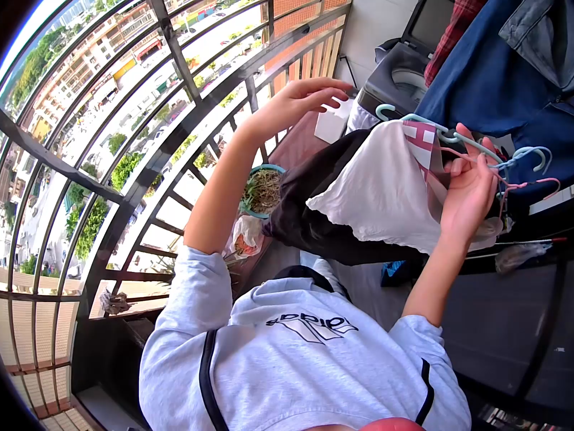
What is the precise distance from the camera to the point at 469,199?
0.198 m

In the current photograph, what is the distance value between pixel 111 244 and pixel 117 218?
113mm

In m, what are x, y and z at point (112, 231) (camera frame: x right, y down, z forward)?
(-0.581, 0.052, 0.558)

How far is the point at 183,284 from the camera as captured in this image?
282mm

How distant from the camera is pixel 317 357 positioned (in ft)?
0.755

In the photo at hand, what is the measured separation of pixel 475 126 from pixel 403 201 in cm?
21.0

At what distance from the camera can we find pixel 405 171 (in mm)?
263

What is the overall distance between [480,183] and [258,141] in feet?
0.997

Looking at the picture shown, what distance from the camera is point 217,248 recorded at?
1.186 feet

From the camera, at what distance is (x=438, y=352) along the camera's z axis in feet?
0.778

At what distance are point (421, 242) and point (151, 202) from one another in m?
0.845

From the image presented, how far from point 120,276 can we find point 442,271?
99.1cm

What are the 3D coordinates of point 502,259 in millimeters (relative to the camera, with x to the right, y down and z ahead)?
(1181, 250, 768)

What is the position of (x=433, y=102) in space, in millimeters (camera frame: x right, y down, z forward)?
(295, -236, 337)

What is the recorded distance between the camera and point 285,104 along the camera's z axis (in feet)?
0.918

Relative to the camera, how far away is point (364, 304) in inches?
56.94

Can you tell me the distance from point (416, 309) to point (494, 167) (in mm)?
280

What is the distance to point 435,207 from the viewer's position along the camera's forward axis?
0.286 m
